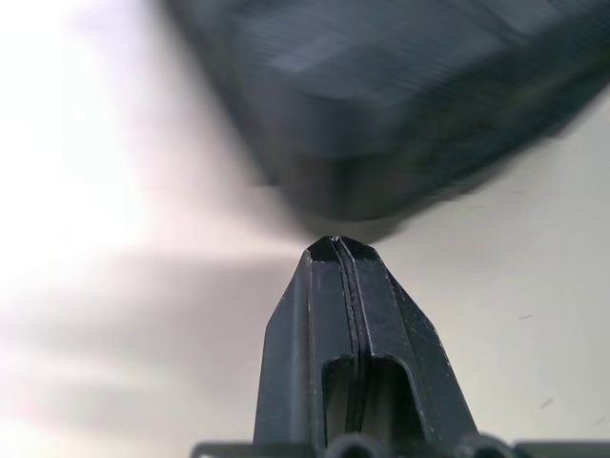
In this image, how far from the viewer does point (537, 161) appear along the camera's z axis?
0.135 m

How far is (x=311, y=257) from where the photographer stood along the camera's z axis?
80mm

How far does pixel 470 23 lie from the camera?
0.083 meters

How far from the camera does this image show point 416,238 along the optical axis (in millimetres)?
124

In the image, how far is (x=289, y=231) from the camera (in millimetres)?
123

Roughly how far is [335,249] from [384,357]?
31 mm

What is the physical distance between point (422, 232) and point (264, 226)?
0.052m

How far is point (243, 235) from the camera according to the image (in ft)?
0.406

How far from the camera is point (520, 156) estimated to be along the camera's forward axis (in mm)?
136

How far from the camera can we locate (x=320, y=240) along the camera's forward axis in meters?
0.093

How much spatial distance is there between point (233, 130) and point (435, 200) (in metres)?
0.076

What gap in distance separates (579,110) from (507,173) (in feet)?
0.107

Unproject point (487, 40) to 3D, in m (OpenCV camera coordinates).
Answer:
(0.041, -0.042, 0.082)

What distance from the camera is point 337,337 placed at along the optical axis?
0.201 ft

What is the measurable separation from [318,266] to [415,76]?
0.045m

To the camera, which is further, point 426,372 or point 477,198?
point 477,198

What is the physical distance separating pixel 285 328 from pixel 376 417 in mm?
22

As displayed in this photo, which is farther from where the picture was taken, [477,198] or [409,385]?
[477,198]

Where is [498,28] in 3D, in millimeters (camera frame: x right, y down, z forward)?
(44, -46, 84)

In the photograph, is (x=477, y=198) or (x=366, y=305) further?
(x=477, y=198)

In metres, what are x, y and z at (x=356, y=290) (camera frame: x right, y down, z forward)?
(0.010, 0.011, 0.070)
